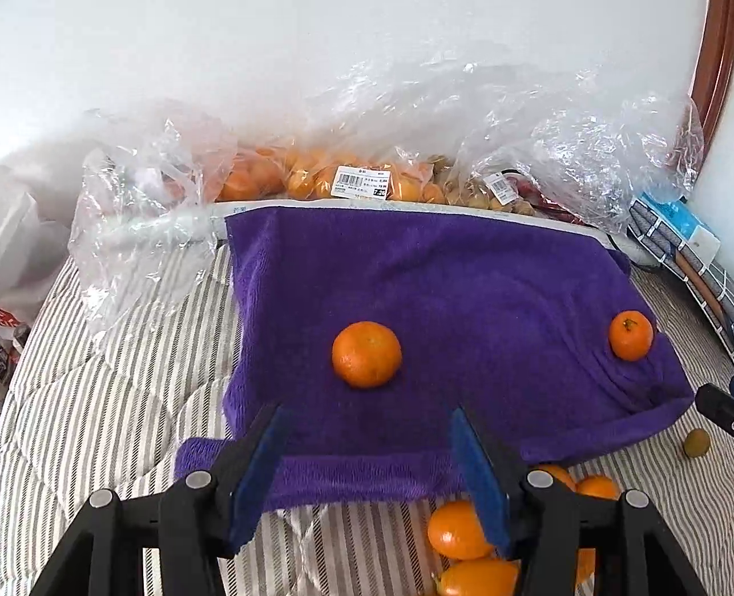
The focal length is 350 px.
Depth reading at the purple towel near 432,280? 11.0 inches
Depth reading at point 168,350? 8.5 inches
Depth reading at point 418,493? 6.2 inches
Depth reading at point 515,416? 8.0 inches
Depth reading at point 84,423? 6.5 inches
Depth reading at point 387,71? 13.0 inches
